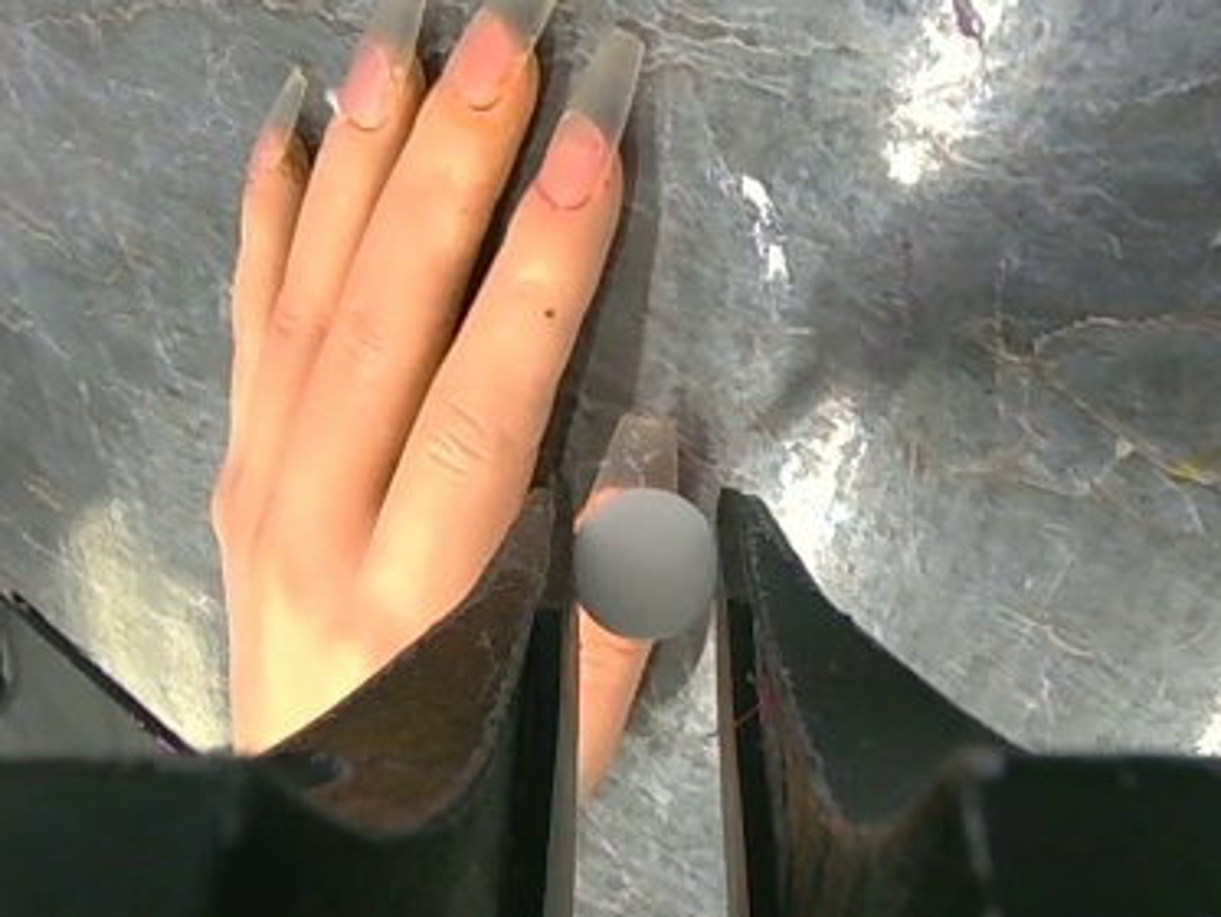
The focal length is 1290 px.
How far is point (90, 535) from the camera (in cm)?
33.1
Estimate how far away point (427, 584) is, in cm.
18.5
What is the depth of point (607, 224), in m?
0.163
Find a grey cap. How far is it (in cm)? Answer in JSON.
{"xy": [646, 548], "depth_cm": 13.3}
